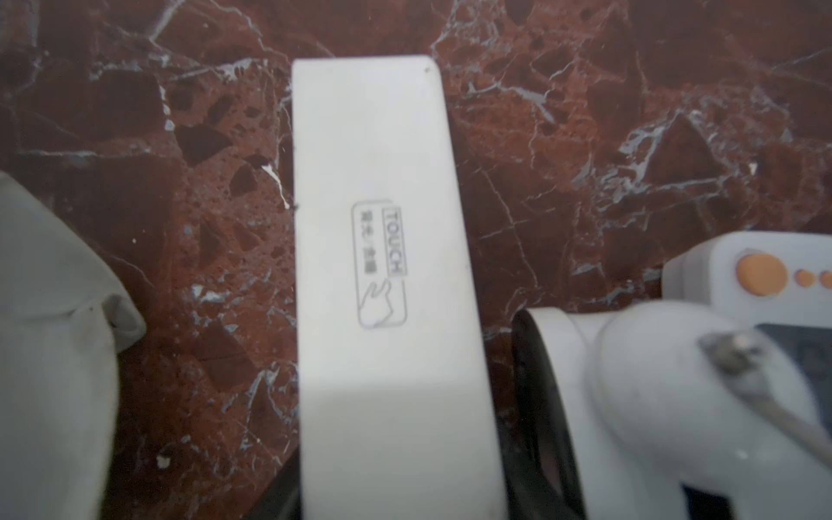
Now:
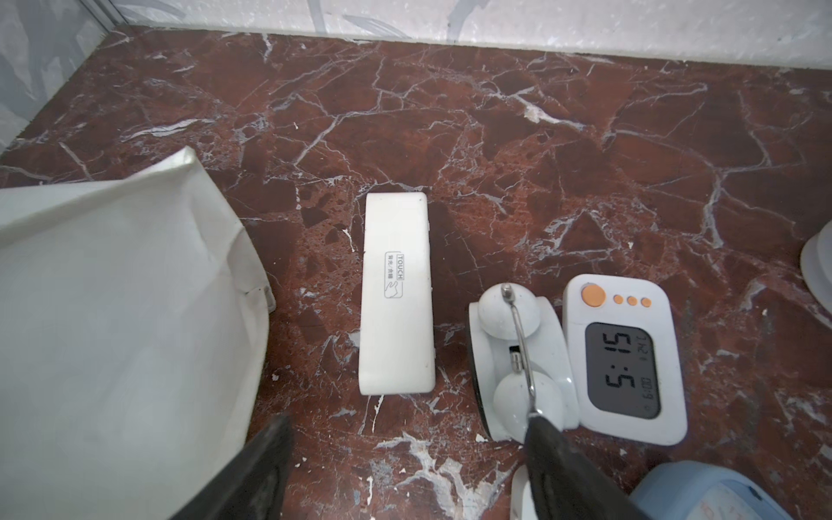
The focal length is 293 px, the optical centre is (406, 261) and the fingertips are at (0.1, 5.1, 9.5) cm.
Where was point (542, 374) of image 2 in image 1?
out of view
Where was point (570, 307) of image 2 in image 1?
[716, 298]
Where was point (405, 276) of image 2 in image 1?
[410, 265]
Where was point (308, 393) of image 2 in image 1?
[232, 484]
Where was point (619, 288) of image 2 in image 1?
[804, 257]
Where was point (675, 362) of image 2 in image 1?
out of view
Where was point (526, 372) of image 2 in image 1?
out of view
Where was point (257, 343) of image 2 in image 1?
[91, 436]
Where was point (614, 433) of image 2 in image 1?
out of view
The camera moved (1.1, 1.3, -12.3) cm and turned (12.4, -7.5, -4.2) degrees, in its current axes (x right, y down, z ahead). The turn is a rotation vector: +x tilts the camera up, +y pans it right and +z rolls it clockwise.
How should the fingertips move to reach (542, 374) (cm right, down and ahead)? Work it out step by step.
Match in image 1: out of view, so can't triangulate
Depth by eye: about 14.6 cm
Right of the camera: about 6.8 cm
Down from the camera: about 5.2 cm
Offset = (right, down, depth) - fingertips = (6.8, 5.2, 14.6) - (0.1, 5.1, 9.5) = (6.7, 0.1, 5.1) cm
If I closed now, would that point be between the fingertips? no
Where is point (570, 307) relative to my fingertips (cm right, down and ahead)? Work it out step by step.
Match in image 1: (716, 298)
Lens distortion: small
Corrected for the turn = (716, 298) rotated by (-12.4, 7.5, 4.2) degrees = (832, 409)
Parallax in x = 832 - 570 = 262 px
Pixels from centre = 832 - 406 = 426 px
Depth = (focal length * move right - pixels from centre * move ahead) / parallax = (293 * 1.1 - 426 * (-12.3)) / 262 = (322.3 - (-5239.8)) / 262 = 5562.1 / 262 = 21.2 cm
Right of the camera: about 11.9 cm
Down from the camera: about 3.1 cm
Offset = (right, down, depth) - fingertips = (11.9, 3.1, 21.2) - (0.1, 5.1, 9.5) = (11.8, -2.0, 11.7) cm
If I closed now, would that point be between the fingertips? no
